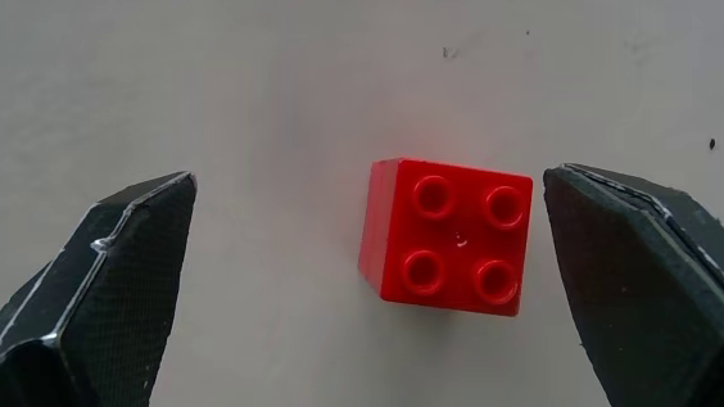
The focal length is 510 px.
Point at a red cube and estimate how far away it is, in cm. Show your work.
Location: (446, 234)
Edges: (436, 308), (453, 166)
Apparent span = sqrt((453 - 436)^2 + (308 - 166)^2) = 143 px
Real span ≈ 3.0 cm
Depth = focal length * real span / apparent span = 510 * 3.0 / 143 = 10.7 cm
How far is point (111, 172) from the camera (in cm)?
13.0
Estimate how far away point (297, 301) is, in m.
0.130
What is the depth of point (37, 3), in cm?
13.2
